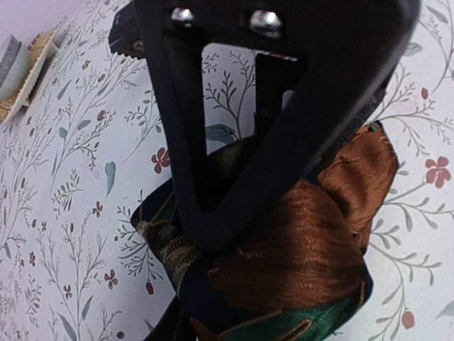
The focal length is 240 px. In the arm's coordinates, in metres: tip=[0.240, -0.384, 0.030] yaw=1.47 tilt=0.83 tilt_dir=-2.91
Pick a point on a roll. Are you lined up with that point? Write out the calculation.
Roll: pixel (304, 242)
Going straight down, the gripper lands at: (242, 281)
Error right in the image ≈ 0.034 m
Error up in the image ≈ 0.020 m
Image right, in the arm's axes = (cos(yaw), sin(yaw)) = (cos(1.47), sin(1.47)) = (0.101, 0.995)
Image up, in the arm's axes = (-sin(yaw), cos(yaw)) = (-0.995, 0.101)
Move = error right × image right + error up × image up = 0.034 × (0.101, 0.995) + 0.020 × (-0.995, 0.101) = (-0.016, 0.036) m
Target = tip + move = (0.240, -0.384) + (-0.016, 0.036) = (0.224, -0.348) m
Length of the move = √((-0.016)² + 0.036²) = 0.039 m
Lined up (within 0.02 m)? 0.039 ≥ 0.02, so no
